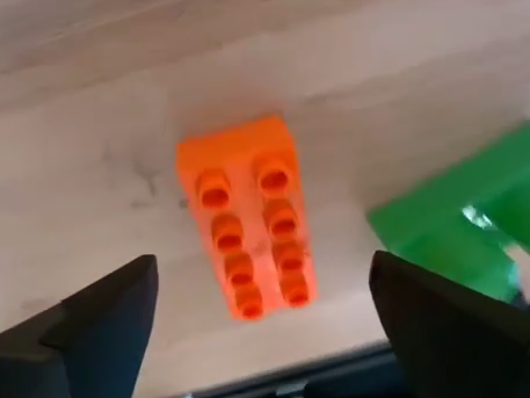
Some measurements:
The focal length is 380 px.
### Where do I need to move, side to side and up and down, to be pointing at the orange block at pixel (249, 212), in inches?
Jog 0.1 inches to the left and 0.4 inches up.

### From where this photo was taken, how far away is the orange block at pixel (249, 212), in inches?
Maybe 4.9 inches.

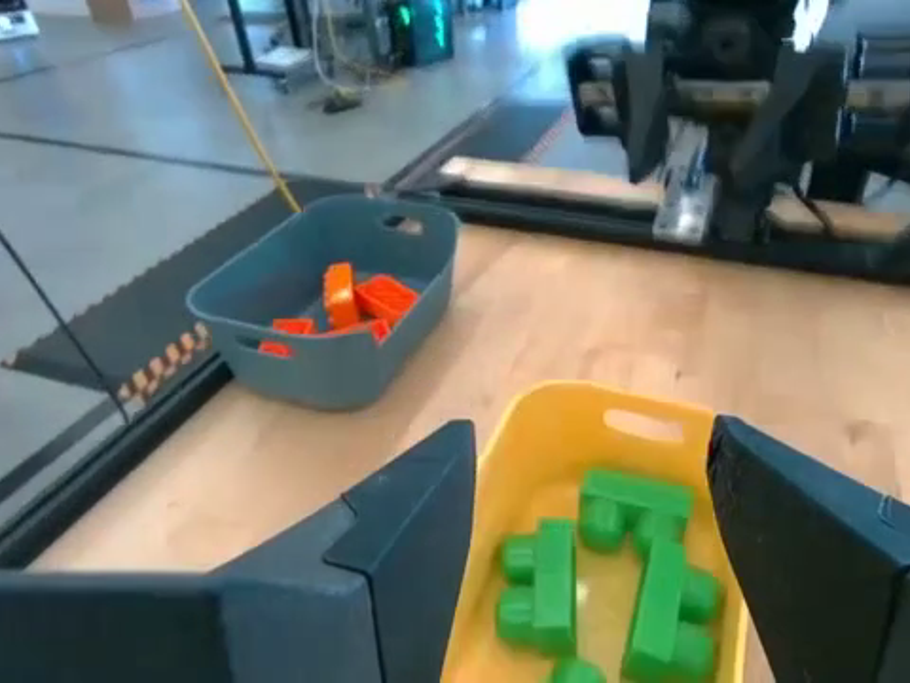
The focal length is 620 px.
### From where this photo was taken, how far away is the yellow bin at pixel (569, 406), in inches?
Maybe 14.3 inches.

